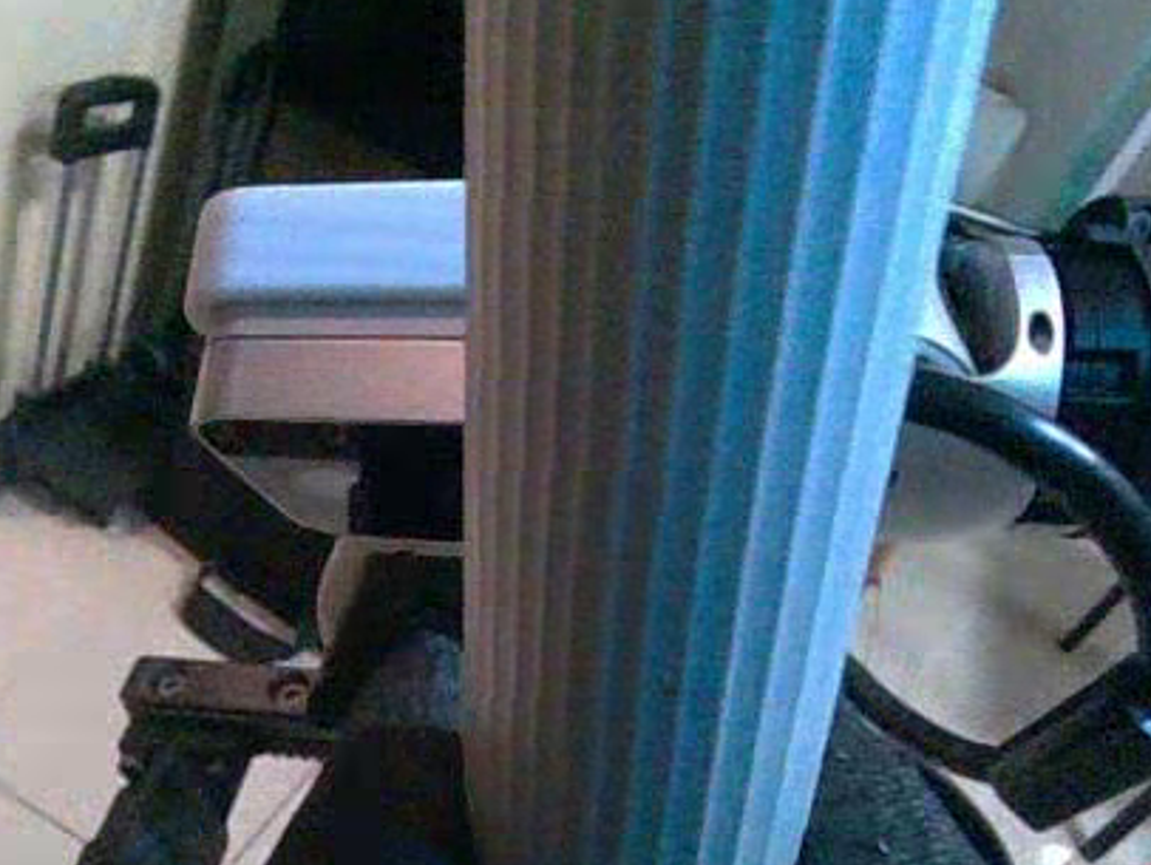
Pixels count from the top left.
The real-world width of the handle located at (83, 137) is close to 0.064 metres.
